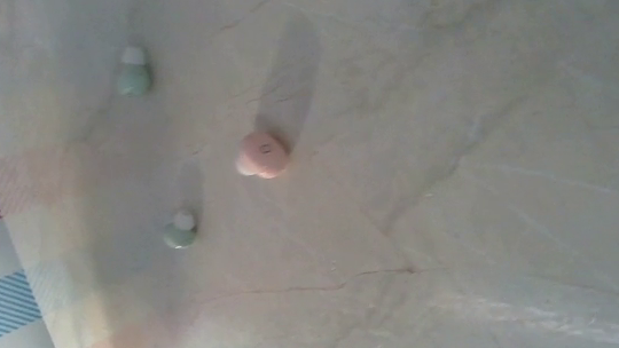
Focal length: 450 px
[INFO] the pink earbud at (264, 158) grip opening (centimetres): 2.0
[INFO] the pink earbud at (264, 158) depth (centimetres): 18.4
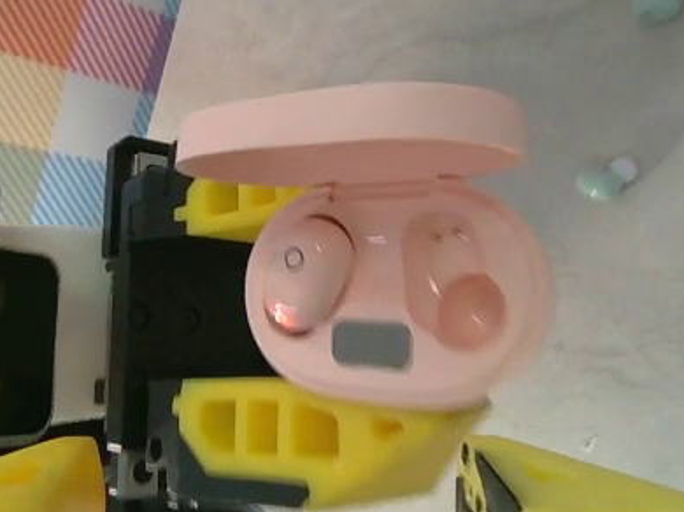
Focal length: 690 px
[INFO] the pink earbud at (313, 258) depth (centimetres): 12.8
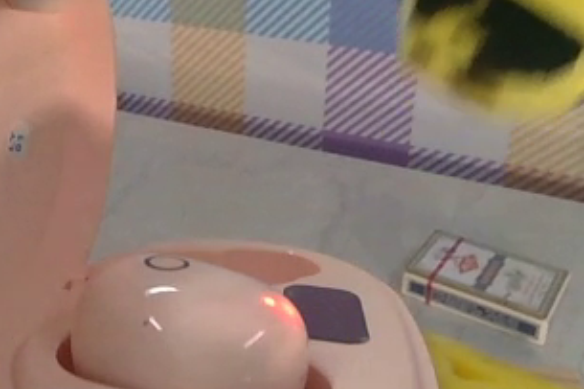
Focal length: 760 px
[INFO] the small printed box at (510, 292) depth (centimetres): 45.5
